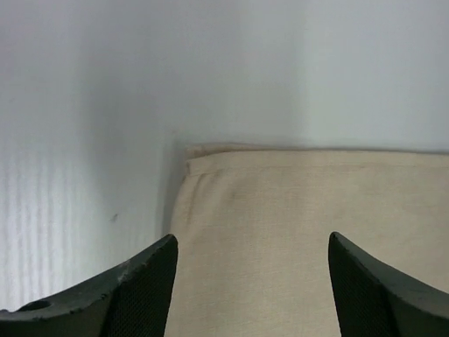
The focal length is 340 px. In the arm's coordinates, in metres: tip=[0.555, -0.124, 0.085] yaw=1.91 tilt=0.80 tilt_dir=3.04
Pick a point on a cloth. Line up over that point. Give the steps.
Cloth: at (253, 333)
Going straight down, the gripper lands at: (208, 208)
Error right in the image ≈ 0.032 m
Error up in the image ≈ -0.094 m
Image right, in the arm's axes = (cos(yaw), sin(yaw)) = (cos(1.91), sin(1.91)) = (-0.333, 0.943)
Image up, in the arm's axes = (-sin(yaw), cos(yaw)) = (-0.943, -0.333)
Move = error right × image right + error up × image up = 0.032 × (-0.333, 0.943) + (-0.094) × (-0.943, -0.333) = (0.078, 0.061) m
Goal = tip + move = (0.555, -0.124) + (0.078, 0.061) = (0.633, -0.063) m
Distance to move = √(0.078² + 0.061²) = 0.099 m
Already lined up (within 0.02 m)? 0.099 ≥ 0.02, so no
